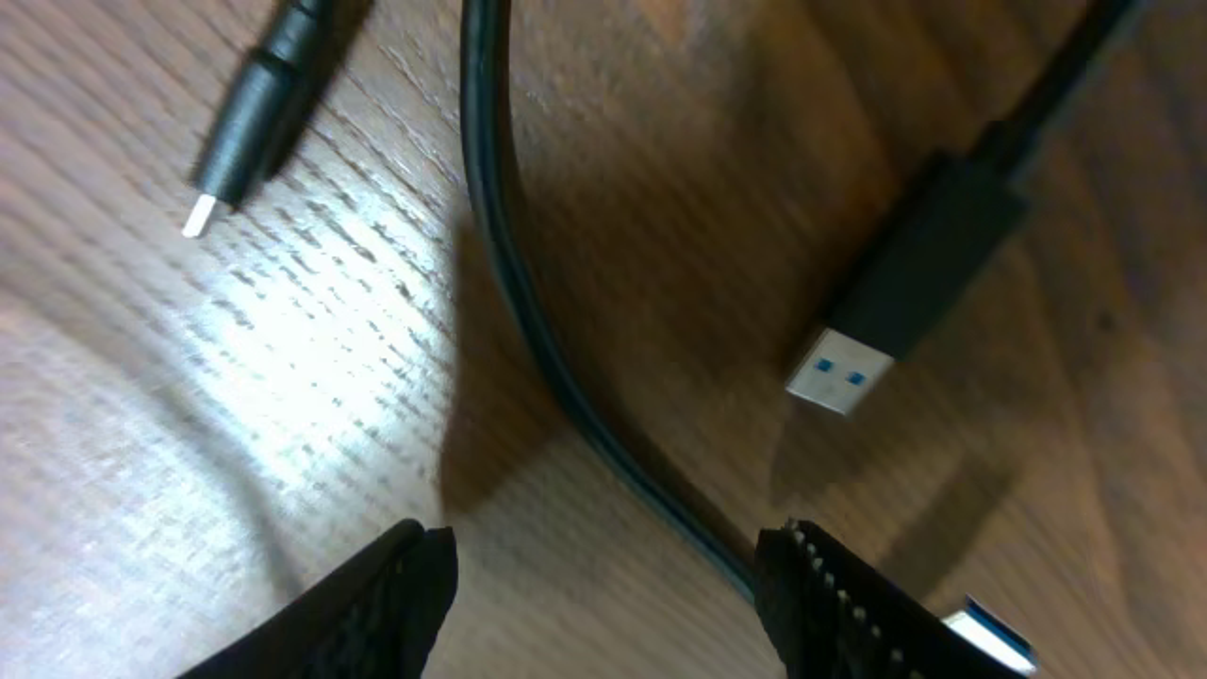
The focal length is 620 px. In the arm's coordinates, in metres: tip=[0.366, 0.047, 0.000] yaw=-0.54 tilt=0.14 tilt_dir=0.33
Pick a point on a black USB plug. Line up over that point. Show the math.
Black USB plug: at (957, 214)
Going straight down, the gripper lands at: (596, 512)
Error right in the picture ≈ 0.048 m
Error up in the picture ≈ 0.052 m
Picture right, in the arm's axes = (cos(yaw), sin(yaw)) = (cos(-0.54), sin(-0.54)) = (0.858, -0.514)
Picture up, in the arm's axes = (-sin(yaw), cos(yaw)) = (0.514, 0.858)
Move = error right × picture right + error up × picture up = 0.048 × (0.858, -0.514) + 0.052 × (0.514, 0.858) = (0.068, 0.020) m
Target = tip + move = (0.366, 0.047) + (0.068, 0.020) = (0.434, 0.067) m
Distance to move = √(0.068² + 0.020²) = 0.071 m
Lined up to begin with (within 0.02 m)? 0.071 ≥ 0.02, so no
